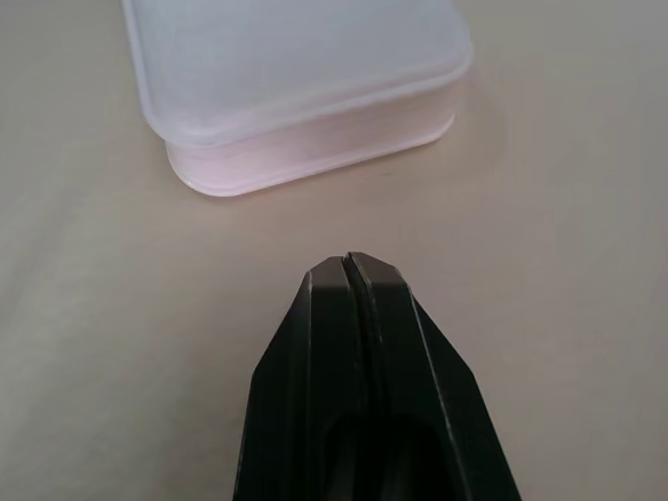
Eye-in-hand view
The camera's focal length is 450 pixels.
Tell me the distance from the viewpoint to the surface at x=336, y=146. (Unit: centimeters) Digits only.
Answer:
13
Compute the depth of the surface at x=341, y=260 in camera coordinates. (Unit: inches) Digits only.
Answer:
3
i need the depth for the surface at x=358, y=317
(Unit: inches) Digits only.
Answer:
3
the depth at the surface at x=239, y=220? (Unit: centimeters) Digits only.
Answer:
13
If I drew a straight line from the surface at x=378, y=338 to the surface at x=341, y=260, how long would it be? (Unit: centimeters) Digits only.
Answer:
3
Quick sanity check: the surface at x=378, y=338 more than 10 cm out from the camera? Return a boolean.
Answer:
False
